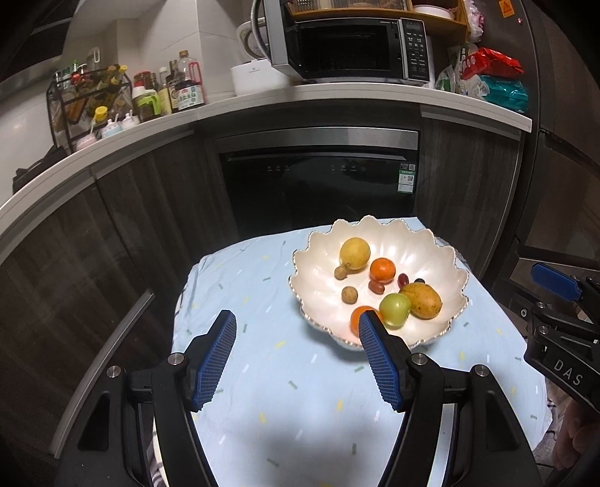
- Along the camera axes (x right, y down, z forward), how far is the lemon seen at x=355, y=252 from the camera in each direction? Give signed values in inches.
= [3.9, -0.2, 15.0]
